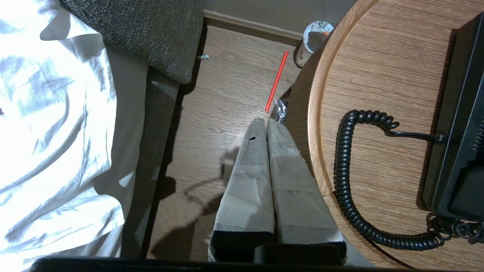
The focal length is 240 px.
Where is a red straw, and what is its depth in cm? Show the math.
Pixel: (276, 81)
Opposite edges: (266, 111), (287, 50)
Apparent size = sqrt((287 - 266)**2 + (111 - 50)**2) = 65 px
Real size ~ 24.1 cm
Distance from the camera = focal length * real size / apparent size = 240 * 24.1 / 65 = 89.0 cm
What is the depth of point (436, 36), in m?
0.287
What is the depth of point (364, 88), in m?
0.288
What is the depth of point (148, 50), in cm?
43.8
